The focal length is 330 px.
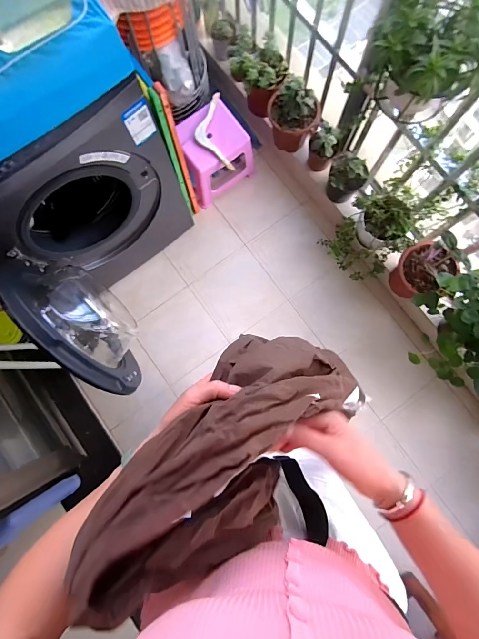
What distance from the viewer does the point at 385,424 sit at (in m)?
1.287

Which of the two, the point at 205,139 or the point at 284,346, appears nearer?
the point at 284,346

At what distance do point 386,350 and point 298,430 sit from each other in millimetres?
1139

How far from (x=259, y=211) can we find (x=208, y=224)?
0.224 metres

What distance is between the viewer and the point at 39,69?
59.7cm

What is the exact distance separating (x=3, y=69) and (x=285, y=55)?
97.7cm

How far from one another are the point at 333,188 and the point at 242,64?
0.536 meters

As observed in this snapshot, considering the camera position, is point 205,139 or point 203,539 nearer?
point 203,539

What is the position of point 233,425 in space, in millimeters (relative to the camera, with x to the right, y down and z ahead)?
(-6, 103, 316)

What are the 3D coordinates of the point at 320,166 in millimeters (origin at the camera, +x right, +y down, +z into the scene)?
(309, -587, 1258)

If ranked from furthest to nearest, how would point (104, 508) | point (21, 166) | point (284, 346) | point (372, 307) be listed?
point (372, 307), point (21, 166), point (284, 346), point (104, 508)

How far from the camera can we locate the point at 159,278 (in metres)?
1.470

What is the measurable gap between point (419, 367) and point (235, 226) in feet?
3.060

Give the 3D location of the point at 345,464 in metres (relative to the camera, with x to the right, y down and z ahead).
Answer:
(0.108, 0.146, 0.332)

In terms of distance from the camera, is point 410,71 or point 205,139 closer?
point 410,71

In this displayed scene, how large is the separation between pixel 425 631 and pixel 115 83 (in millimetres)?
1063

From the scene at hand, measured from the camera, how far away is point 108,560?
0.834 ft

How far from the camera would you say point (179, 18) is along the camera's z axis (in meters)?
1.026

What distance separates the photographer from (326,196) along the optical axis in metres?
1.296

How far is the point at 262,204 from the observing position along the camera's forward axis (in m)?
1.356

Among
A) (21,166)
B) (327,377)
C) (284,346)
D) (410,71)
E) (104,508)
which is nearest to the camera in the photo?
(104,508)

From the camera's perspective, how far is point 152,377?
1.302m

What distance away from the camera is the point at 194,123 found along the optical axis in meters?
1.210
